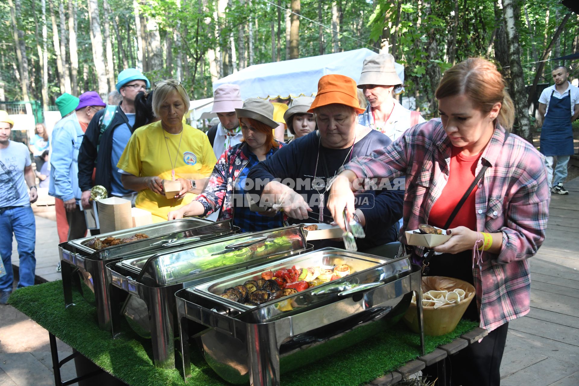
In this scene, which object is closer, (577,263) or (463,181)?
(463,181)

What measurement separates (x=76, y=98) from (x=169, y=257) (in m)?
4.56

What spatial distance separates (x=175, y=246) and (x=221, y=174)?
2.85ft

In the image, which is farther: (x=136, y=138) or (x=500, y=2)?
(x=500, y=2)

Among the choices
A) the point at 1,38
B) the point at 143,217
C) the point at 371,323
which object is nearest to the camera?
the point at 371,323

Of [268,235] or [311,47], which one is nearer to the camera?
[268,235]

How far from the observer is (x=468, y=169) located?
167cm

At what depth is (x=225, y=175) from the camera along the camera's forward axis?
2.71m

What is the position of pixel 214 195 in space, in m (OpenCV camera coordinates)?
(-0.44, 0.02, 2.67)

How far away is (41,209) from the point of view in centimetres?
962

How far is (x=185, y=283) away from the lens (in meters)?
1.49

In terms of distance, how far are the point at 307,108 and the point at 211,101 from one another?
32.1ft

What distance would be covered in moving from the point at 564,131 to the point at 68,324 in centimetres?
730

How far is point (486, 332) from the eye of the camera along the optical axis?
5.45ft

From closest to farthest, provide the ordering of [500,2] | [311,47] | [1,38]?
1. [500,2]
2. [1,38]
3. [311,47]

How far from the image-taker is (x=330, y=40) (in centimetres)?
3388

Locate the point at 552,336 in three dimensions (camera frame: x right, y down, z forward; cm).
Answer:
(186, 102, 322)

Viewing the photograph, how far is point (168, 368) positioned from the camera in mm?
1491

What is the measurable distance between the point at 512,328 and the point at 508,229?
7.44 feet

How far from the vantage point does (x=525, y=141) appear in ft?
5.16

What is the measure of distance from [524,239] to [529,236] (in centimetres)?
2

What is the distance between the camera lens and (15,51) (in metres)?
32.5

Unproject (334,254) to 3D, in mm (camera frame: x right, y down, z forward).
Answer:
(173, 236, 1747)
